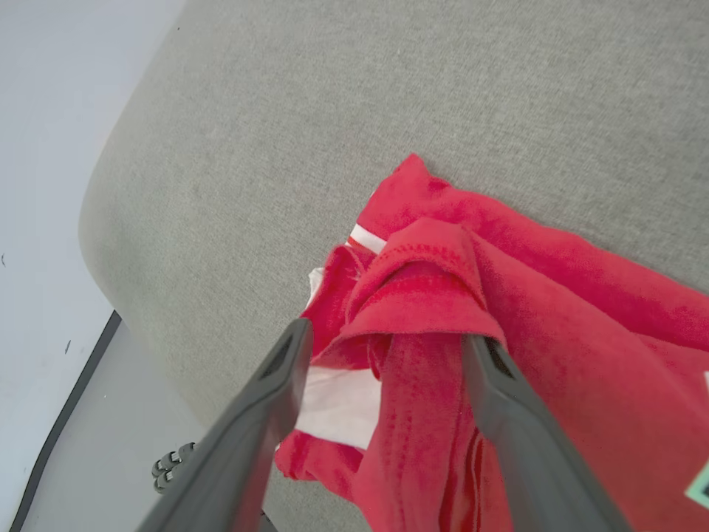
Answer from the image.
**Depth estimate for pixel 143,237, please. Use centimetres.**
It's 35.2 cm away.

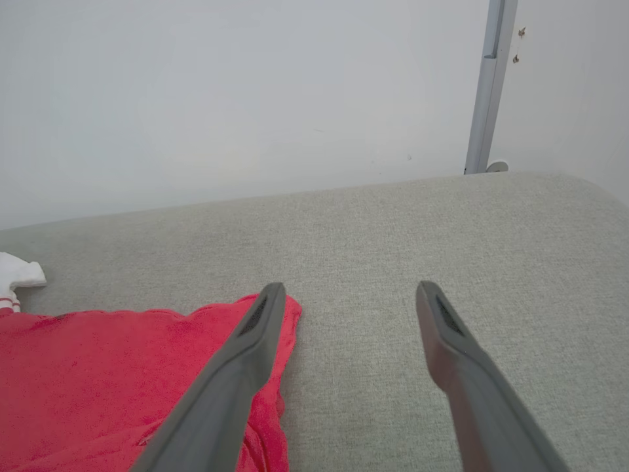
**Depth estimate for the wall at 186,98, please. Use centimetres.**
It's 52.1 cm away.

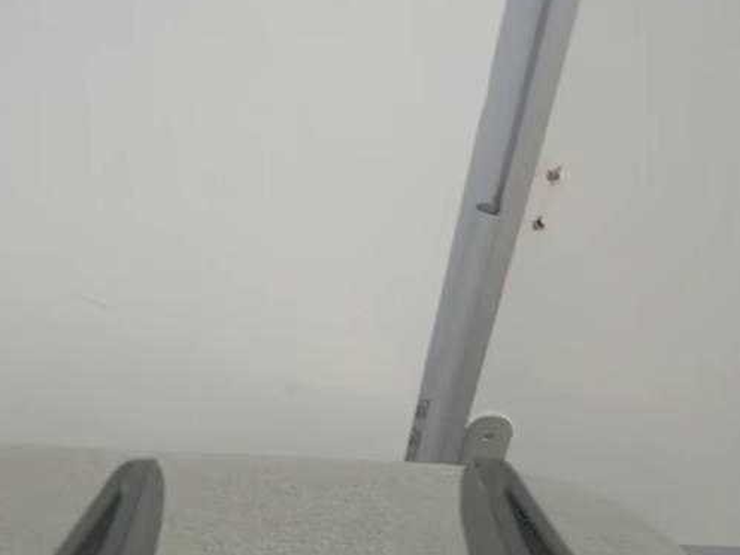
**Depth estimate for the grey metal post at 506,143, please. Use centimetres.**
It's 56.1 cm away.

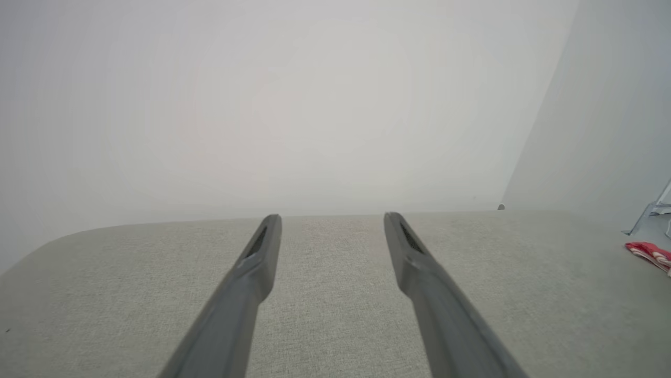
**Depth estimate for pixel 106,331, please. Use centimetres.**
It's 23.4 cm away.

